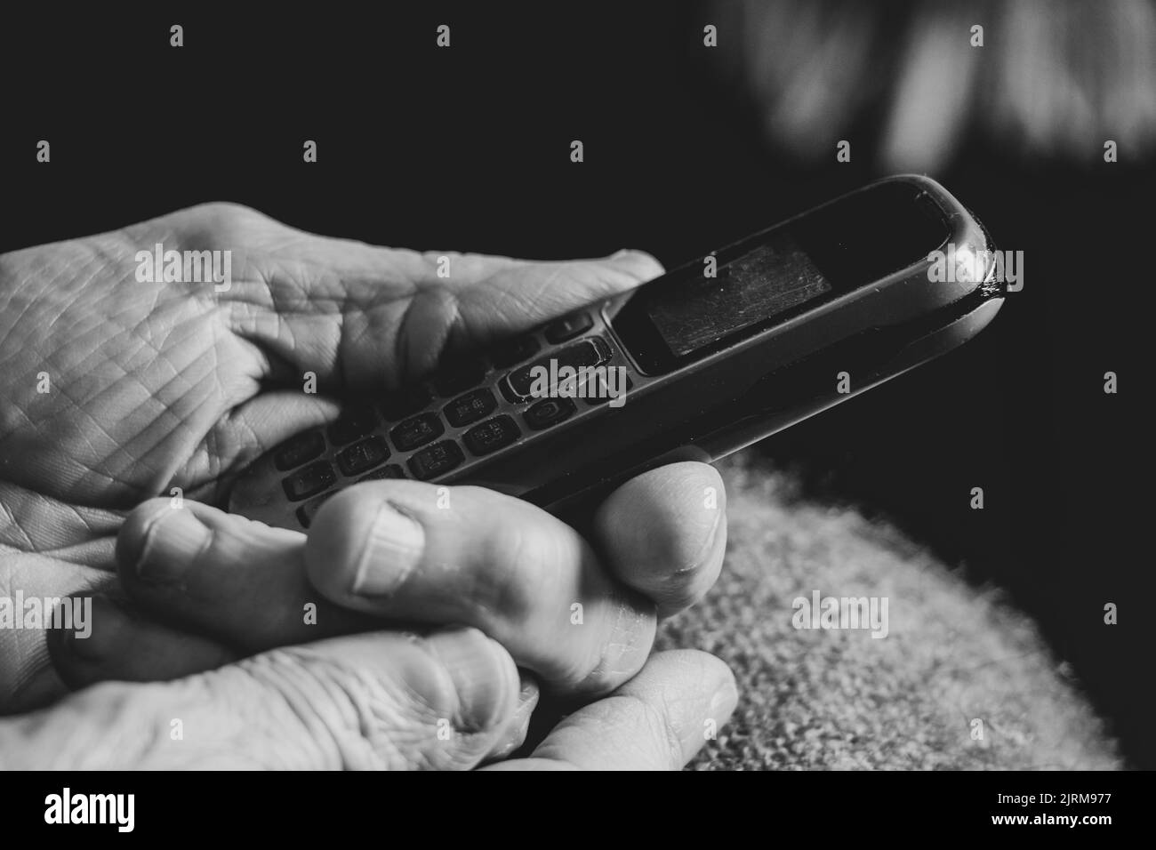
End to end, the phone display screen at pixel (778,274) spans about 5.8 centimeters.
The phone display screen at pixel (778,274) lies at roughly 27.1 centimeters from the camera.
